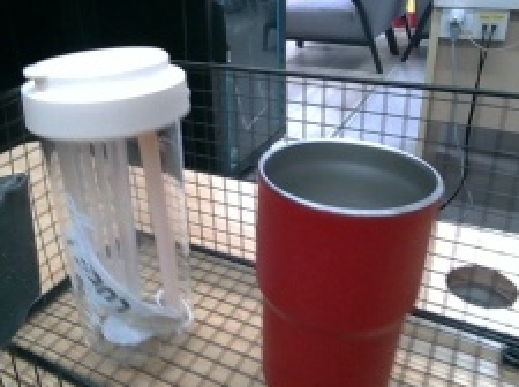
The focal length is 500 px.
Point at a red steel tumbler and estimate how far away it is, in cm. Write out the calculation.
Pixel: (344, 272)
Opposite edges: (257, 258), (415, 301)
Span in the image = √((415 - 257)² + (301 - 258)²) = 164 px
True span ≈ 7.5 cm
Depth = focal length · true span / span in the image = 500 · 7.5 / 164 = 22.9 cm
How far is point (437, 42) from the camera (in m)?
1.432
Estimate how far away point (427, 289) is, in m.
0.368
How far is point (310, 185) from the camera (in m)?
0.263
